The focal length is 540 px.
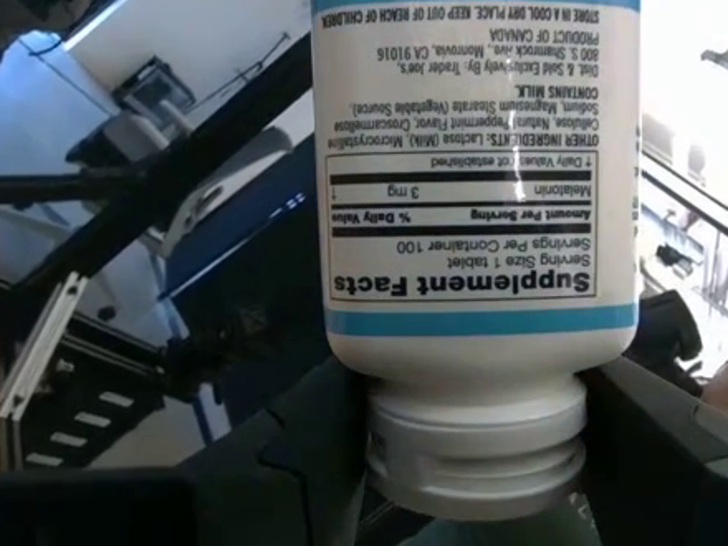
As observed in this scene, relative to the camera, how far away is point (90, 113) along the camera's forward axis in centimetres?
386.8

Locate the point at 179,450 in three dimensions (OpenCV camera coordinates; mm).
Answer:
(-715, 696, 2163)

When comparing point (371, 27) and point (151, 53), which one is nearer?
point (371, 27)

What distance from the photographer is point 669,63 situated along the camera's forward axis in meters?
2.791

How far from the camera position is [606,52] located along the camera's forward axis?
7.1 centimetres

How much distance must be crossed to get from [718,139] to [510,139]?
133.82 inches

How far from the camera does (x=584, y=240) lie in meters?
0.073

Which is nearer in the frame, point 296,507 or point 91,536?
point 91,536

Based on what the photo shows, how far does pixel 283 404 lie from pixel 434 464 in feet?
0.078

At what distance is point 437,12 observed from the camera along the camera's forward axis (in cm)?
6.9

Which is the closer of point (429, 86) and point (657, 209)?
point (429, 86)

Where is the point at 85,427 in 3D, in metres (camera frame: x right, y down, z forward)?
(-0.358, 0.200, 0.724)

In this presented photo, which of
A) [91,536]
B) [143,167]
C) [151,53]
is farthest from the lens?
[151,53]

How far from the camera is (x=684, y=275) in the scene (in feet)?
11.608

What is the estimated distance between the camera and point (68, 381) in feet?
2.232

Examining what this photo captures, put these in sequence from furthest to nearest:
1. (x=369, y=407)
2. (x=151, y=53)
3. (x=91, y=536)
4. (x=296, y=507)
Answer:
(x=151, y=53)
(x=369, y=407)
(x=296, y=507)
(x=91, y=536)

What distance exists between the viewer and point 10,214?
2.245m

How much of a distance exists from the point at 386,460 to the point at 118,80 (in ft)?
14.475

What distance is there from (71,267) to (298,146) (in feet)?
7.851

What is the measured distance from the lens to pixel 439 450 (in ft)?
0.253

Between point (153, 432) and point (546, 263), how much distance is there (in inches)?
89.08

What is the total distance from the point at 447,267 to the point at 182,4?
4311 mm

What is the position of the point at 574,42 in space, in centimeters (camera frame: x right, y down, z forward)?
(2.9, -3.1, 7.0)
